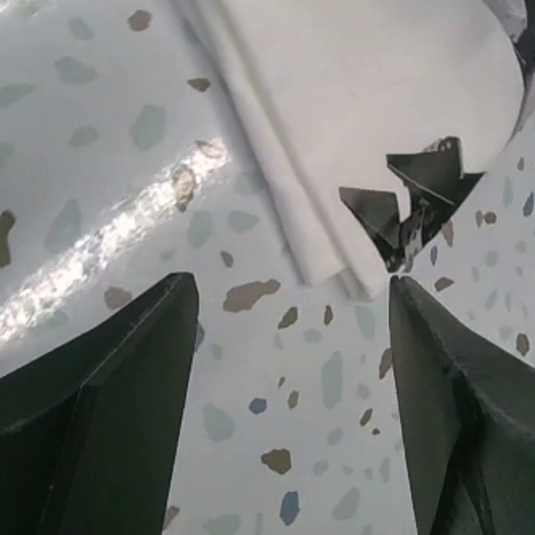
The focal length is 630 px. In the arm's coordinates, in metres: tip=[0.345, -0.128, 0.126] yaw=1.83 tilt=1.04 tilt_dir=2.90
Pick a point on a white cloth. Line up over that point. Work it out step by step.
White cloth: at (355, 49)
Where the gripper would land: (103, 249)
Offset right in the picture ≈ 0.111 m
Offset up in the picture ≈ 0.091 m
Picture right, in the arm's axes = (cos(yaw), sin(yaw)) = (cos(1.83), sin(1.83)) = (-0.256, 0.967)
Picture up, in the arm's axes = (-sin(yaw), cos(yaw)) = (-0.967, -0.256)
Move = offset right * picture right + offset up * picture up = 0.111 * (-0.256, 0.967) + 0.091 * (-0.967, -0.256) = (-0.116, 0.084) m
Target = tip + move = (0.345, -0.128) + (-0.116, 0.084) = (0.229, -0.044) m
Length of the move = sqrt((-0.116)^2 + 0.084^2) = 0.143 m
Lined up before moving (within 0.02 m)? 0.143 >= 0.02, so no
